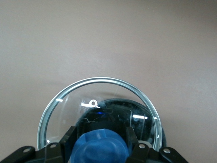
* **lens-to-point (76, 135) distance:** 156 mm.
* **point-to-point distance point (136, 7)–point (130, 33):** 68 mm.
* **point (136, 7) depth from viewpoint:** 324 mm.
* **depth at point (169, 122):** 318 mm.
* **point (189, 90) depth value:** 322 mm.
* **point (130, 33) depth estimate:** 321 mm.
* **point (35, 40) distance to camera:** 311 mm.
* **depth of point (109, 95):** 316 mm.
